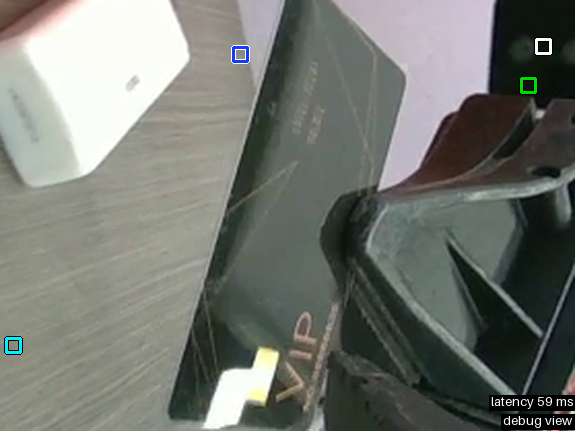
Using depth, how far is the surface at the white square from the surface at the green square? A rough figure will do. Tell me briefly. About 14 millimetres, straight-line.
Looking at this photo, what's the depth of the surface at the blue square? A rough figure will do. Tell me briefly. Roughly 749 millimetres from the viewpoint.
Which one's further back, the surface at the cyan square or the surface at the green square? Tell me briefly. That's the surface at the cyan square.
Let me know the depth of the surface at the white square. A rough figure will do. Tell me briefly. About 298 millimetres from the camera.
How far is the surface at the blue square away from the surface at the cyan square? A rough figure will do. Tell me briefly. They're about 435 millimetres apart.
